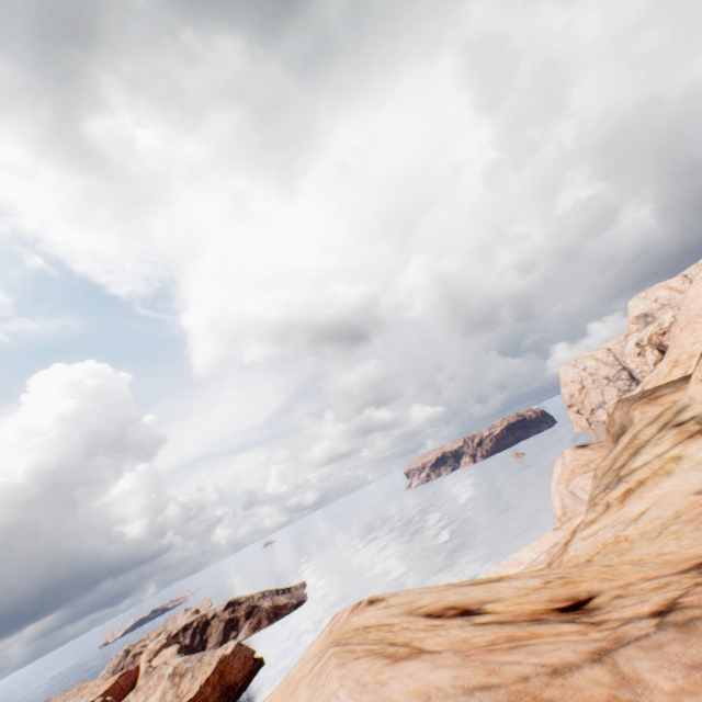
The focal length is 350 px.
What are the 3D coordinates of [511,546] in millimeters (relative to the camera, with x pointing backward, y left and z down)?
(-69875, -31990, 38977)

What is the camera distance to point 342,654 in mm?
4289

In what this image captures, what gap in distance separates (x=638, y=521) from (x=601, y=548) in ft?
4.15

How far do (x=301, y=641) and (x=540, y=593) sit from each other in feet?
296

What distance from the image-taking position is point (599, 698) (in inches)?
110

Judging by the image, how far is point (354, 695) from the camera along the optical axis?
3.25m

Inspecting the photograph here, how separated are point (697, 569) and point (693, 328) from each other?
2269 centimetres

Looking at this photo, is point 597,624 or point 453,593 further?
point 453,593

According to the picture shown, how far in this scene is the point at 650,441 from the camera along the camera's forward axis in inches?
448

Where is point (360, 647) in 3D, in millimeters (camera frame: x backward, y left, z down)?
(-4426, -118, 3741)

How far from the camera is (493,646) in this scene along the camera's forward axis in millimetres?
3795

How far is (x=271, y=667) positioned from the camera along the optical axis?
68625mm

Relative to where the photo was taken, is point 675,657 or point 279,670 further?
point 279,670

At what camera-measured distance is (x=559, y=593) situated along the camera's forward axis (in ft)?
17.9

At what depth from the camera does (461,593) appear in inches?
258

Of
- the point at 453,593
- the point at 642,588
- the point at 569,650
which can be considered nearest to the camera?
the point at 569,650

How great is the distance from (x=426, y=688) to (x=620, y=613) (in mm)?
2534

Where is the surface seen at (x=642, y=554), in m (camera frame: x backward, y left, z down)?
(-6.22, -5.16, 3.61)

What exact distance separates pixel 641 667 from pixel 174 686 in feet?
301

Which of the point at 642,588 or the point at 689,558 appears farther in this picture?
the point at 689,558

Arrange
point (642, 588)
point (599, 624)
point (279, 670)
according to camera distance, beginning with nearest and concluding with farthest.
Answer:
point (599, 624)
point (642, 588)
point (279, 670)

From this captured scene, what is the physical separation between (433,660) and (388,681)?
600 millimetres

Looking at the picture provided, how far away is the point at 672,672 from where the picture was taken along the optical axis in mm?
2838
